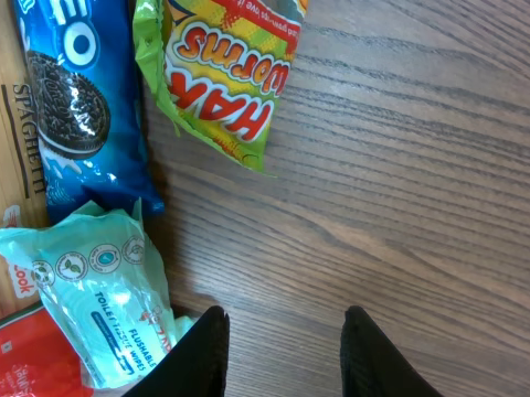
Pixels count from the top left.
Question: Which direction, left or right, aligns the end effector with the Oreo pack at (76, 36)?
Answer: left

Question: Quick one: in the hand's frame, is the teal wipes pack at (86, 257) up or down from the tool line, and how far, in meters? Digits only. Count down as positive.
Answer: 0.028

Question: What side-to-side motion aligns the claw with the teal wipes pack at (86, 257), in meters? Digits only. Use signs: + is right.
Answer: -0.092

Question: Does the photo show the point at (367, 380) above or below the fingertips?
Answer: below

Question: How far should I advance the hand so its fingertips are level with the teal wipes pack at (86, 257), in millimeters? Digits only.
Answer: 70

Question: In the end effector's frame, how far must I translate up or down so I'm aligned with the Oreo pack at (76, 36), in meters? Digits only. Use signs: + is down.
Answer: -0.068

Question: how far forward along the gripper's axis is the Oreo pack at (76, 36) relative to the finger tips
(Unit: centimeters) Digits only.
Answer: 9.4

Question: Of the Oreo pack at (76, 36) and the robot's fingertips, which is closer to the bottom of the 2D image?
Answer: the robot's fingertips

